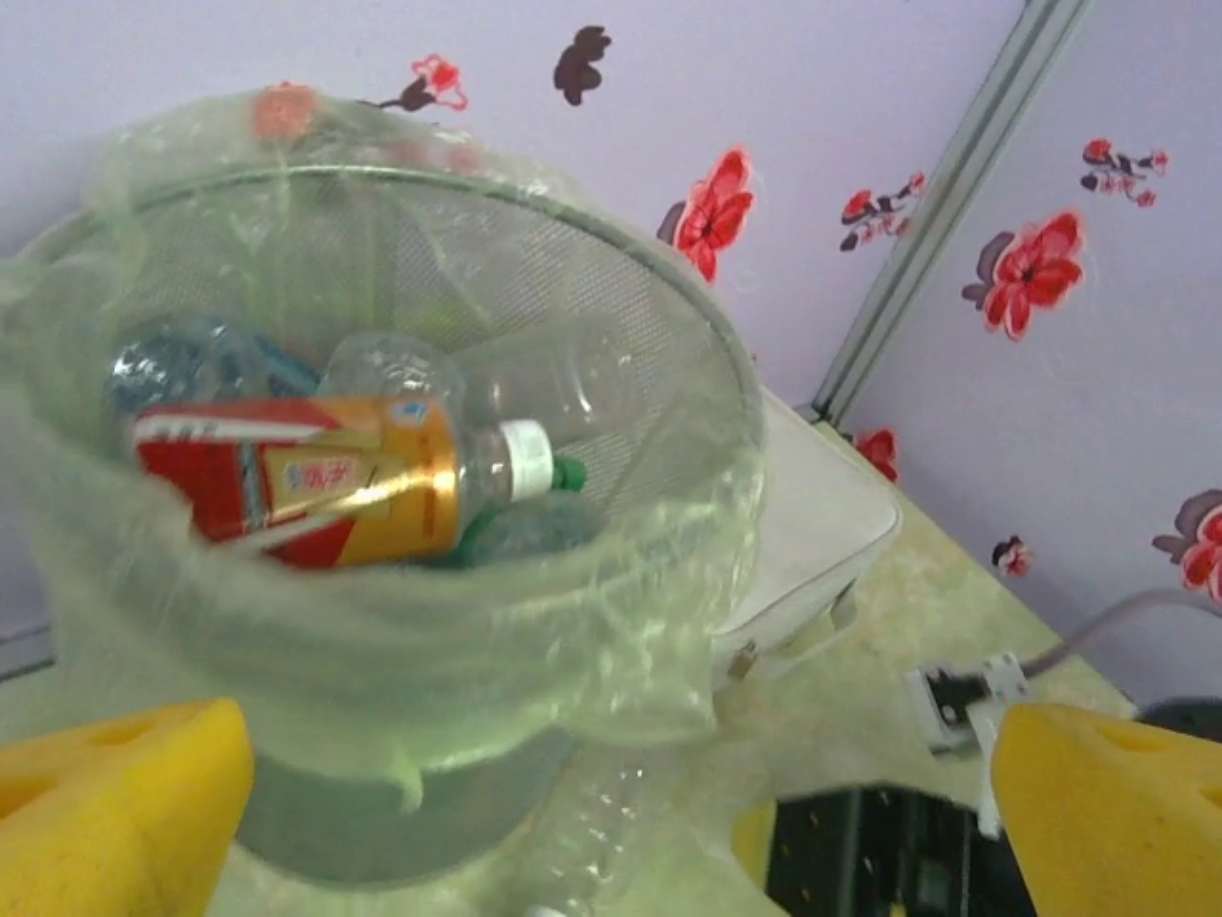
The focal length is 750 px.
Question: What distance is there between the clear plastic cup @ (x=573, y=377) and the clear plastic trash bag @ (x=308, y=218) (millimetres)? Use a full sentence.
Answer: The direct distance between the clear plastic cup @ (x=573, y=377) and the clear plastic trash bag @ (x=308, y=218) works out to 149 millimeters.

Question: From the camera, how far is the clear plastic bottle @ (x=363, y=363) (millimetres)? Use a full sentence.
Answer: The distance between the lens and the clear plastic bottle @ (x=363, y=363) is 312 millimeters.

